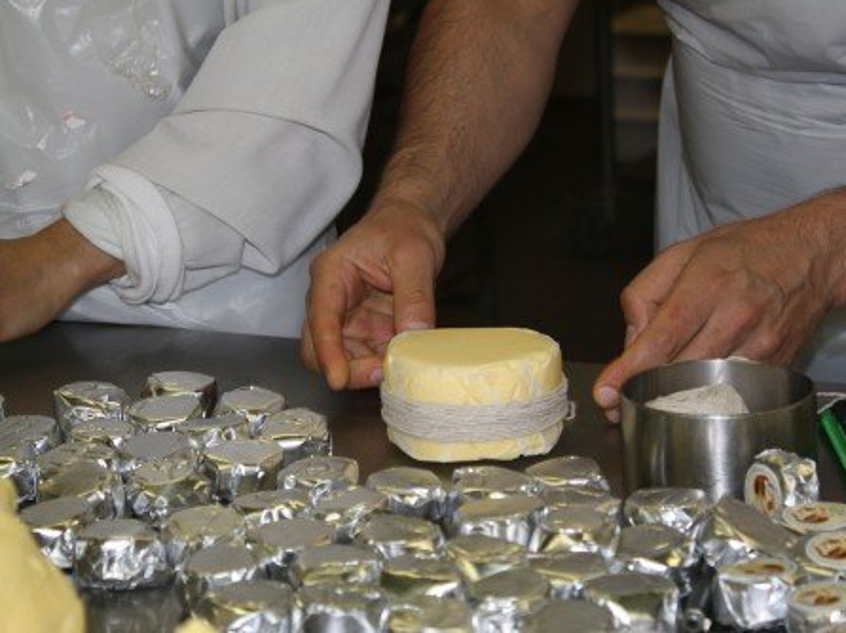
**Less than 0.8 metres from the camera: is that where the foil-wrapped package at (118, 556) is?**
no

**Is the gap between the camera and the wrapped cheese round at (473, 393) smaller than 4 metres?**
yes

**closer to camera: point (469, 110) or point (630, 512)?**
point (630, 512)

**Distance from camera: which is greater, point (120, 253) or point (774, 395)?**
point (120, 253)

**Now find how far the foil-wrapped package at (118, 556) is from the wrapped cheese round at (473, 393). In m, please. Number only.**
0.27

